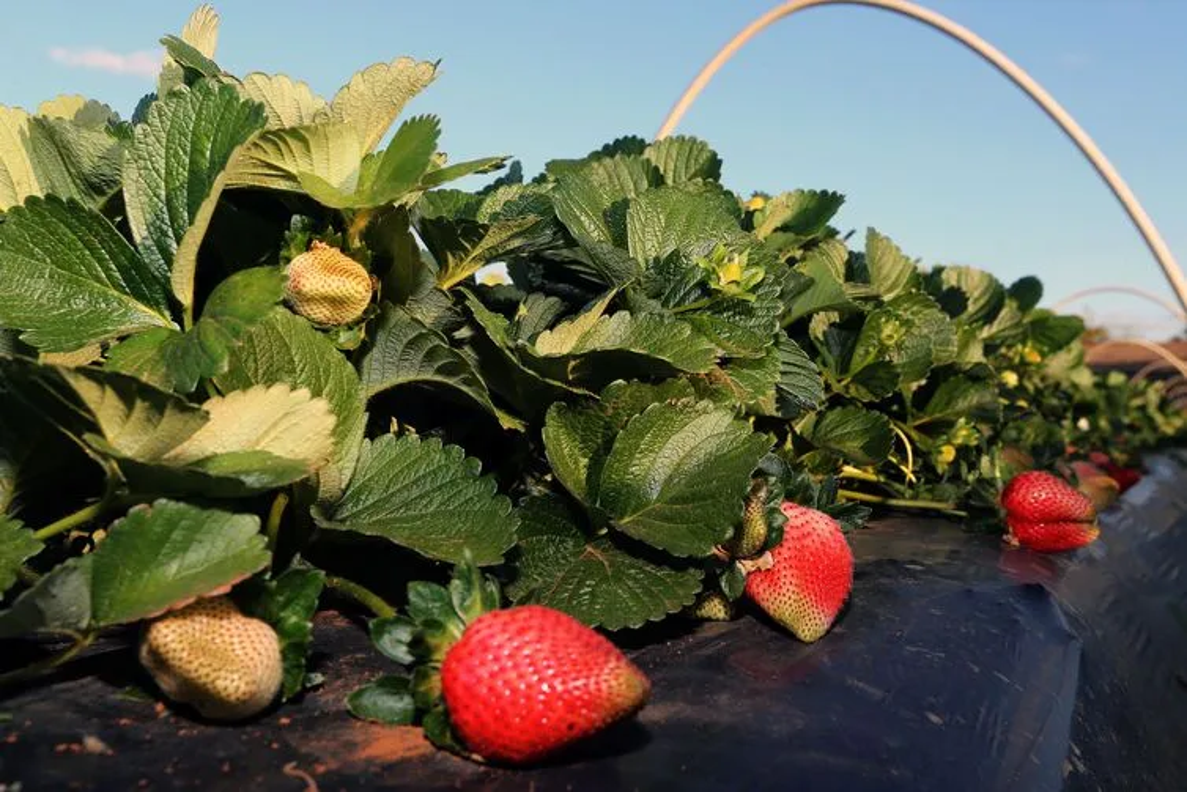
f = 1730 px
### How long do you think the green calyx at (424, 651) is?
A. 7 cm B. 4 cm
B

### In this image, is the unripe white strawberry at (214, 658) narrower than 4.8 cm?
A. Yes B. No
A

### What would you say the width of the red strawberry on mulch at (499, 674) is?
A. 7 cm B. 10 cm C. 3 cm D. 5 cm
C

### Can you measure the dark green leaf at (425, 501) to the red strawberry on mulch at (499, 674)?
A. 13 cm B. 9 cm C. 18 cm D. 6 cm
D

